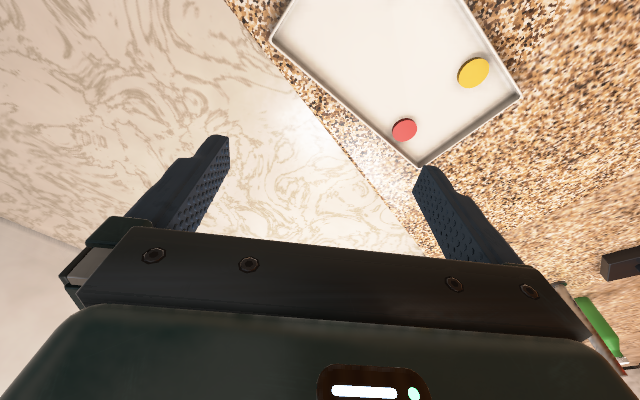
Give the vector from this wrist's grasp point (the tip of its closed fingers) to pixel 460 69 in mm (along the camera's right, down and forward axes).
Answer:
(213, -182, 248)

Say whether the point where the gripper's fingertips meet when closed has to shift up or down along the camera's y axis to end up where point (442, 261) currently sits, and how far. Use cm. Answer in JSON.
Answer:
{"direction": "down", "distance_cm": 3.7}

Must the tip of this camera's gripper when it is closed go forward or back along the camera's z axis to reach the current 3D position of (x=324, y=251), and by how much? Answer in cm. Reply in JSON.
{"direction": "back", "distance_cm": 8.5}

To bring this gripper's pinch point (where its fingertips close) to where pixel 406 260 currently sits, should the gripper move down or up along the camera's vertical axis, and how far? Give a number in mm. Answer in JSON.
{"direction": "down", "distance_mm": 36}

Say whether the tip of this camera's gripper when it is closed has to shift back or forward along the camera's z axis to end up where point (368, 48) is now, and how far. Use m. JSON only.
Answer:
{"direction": "forward", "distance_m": 0.230}

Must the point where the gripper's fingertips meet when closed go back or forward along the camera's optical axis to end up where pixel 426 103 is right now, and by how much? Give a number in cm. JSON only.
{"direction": "forward", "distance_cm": 29.0}

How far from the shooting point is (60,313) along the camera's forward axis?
2.05 meters

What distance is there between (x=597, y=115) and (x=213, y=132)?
1538 millimetres

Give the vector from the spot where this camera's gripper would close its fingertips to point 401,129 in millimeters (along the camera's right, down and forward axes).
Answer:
(144, -108, 316)

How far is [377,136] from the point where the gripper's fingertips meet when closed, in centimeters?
37.0

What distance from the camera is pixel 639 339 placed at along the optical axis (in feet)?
4.60

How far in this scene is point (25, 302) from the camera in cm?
192.8

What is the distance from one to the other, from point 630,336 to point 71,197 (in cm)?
355.1

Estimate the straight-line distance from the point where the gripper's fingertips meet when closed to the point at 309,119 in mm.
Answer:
1360

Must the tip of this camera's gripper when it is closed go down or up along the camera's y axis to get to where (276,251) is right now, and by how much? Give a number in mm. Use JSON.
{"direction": "down", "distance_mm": 33}

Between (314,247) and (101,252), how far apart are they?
0.06 meters

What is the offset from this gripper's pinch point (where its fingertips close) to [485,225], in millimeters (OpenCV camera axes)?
(66, 31, -42)

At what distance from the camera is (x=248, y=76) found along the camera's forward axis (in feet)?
4.18

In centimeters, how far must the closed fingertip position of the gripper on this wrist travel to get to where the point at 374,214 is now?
191.9

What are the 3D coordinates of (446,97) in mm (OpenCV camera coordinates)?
(213, -173, 434)
